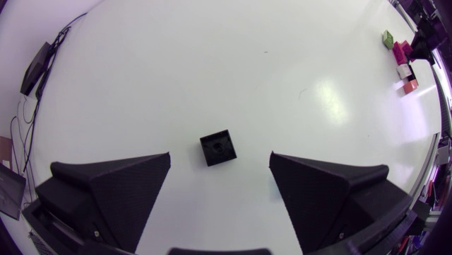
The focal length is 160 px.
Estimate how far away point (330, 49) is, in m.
0.209
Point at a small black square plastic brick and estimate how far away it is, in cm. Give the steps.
Pixel: (219, 151)
Edge pixels: (213, 134), (222, 162)
Size in the image = √((222 - 213)² + (162 - 134)²) = 29 px
True size ≈ 3.1 cm
Depth = focal length × true size / size in the image = 160 × 3.1 / 29 = 17.1 cm
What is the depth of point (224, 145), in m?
0.167
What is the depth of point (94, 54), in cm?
25.8
